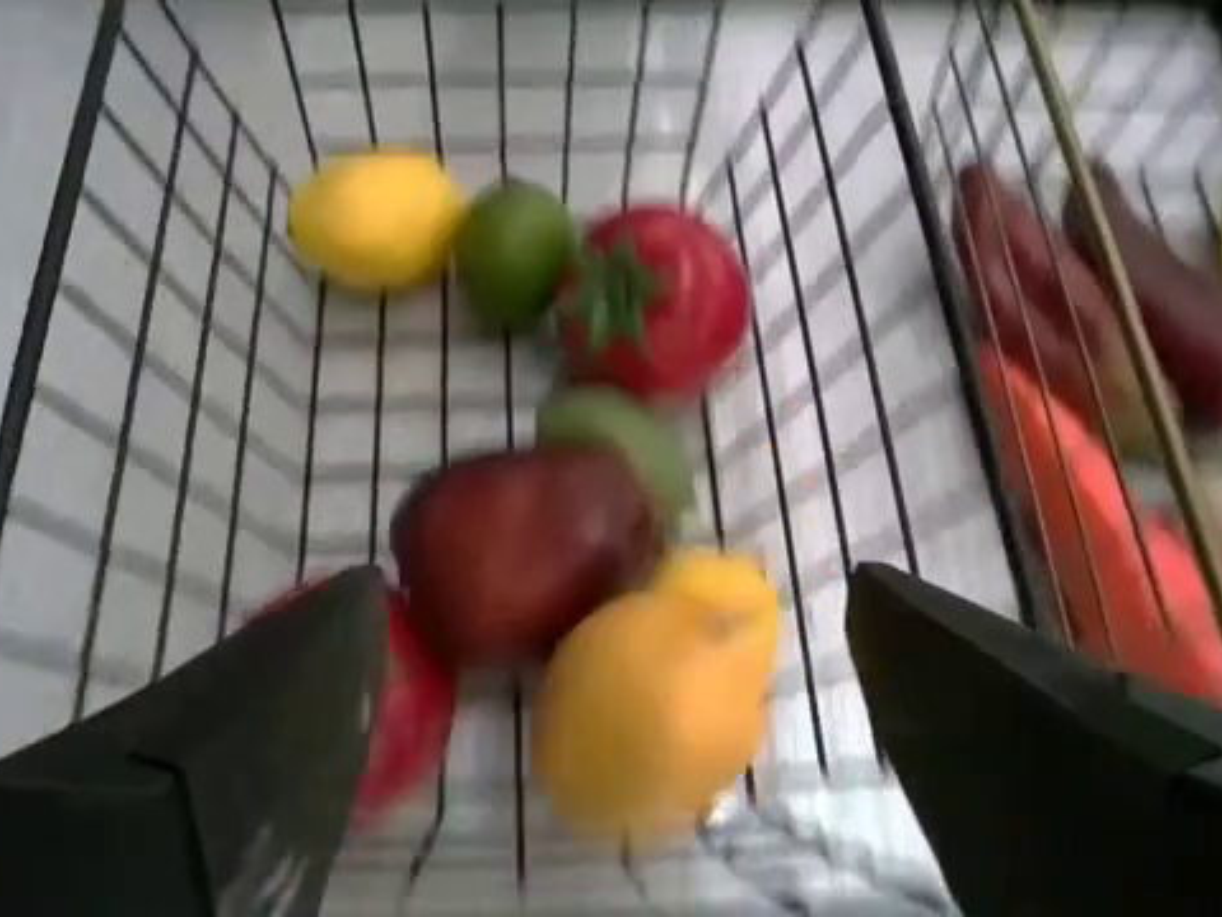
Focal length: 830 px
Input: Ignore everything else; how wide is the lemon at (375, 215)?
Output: 64 mm
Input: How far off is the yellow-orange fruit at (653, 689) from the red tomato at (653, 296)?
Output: 131 mm
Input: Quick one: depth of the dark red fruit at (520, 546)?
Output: 222 mm
